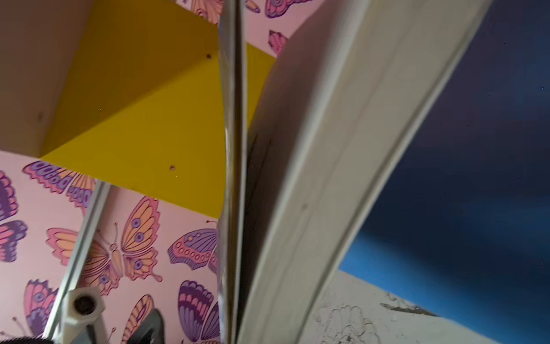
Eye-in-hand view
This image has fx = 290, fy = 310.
### Looking at this photo, what's the depth of point (x=303, y=15)?
A: 58.4 centimetres
B: 128.5 centimetres
C: 26.6 centimetres
D: 282.7 centimetres
A

### Looking at this photo, what's the depth of point (x=62, y=134)?
A: 28.2 centimetres
B: 60.1 centimetres
C: 128.1 centimetres
D: 13.2 centimetres
A

### Looking at this photo, what's the depth of point (x=212, y=305)?
A: 320.8 centimetres
B: 152.1 centimetres
C: 72.1 centimetres
C

### Looking at this photo, what's the depth of point (x=35, y=183)?
A: 59.1 centimetres
B: 33.7 centimetres
A

